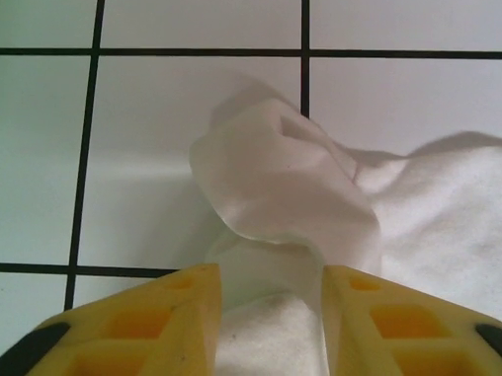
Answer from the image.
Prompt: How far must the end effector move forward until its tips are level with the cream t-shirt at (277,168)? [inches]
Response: 2.7 inches

